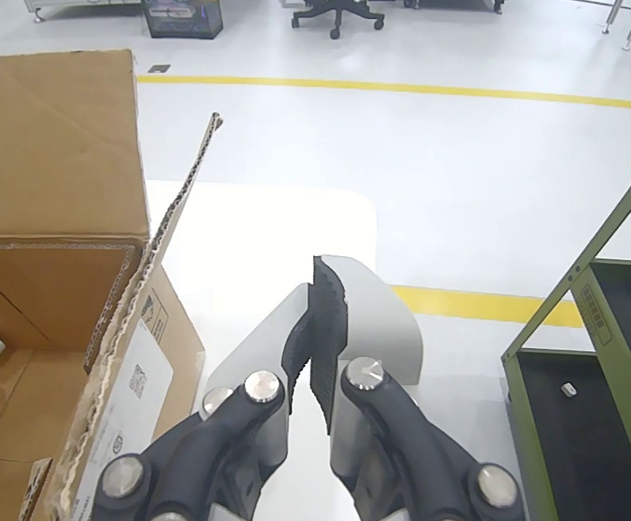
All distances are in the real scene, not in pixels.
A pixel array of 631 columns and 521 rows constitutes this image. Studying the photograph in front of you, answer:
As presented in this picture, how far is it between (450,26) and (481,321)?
247.7 centimetres

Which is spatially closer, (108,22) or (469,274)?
(469,274)

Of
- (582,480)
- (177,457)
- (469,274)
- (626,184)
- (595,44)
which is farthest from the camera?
(595,44)

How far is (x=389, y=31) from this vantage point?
8.838 feet

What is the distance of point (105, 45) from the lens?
2645 mm

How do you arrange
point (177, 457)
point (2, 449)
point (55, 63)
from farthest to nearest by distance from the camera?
point (2, 449) → point (55, 63) → point (177, 457)

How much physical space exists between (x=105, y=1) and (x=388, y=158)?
9.246 ft

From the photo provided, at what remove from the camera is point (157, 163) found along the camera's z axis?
1.72 meters

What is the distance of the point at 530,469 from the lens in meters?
0.73

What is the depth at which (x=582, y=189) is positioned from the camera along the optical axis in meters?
1.55

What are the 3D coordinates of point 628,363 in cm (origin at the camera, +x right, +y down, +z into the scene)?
(45.9, 15.1, 52.7)

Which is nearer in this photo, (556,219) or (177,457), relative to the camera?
(177,457)

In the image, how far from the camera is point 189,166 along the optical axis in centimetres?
170.6

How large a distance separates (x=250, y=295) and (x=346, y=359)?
34.3 centimetres

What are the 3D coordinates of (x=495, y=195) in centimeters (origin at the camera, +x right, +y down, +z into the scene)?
(71.6, -26.1, 153.5)

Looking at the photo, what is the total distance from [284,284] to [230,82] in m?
2.12

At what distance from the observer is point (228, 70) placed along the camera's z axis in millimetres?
2339

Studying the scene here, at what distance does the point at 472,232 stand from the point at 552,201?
0.41 metres

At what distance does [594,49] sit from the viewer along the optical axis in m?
2.51

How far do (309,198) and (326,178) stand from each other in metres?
1.11

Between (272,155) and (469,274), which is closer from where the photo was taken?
(469,274)

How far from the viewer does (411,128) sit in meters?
1.88

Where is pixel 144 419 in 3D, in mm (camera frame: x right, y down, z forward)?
(-122, 112, 258)
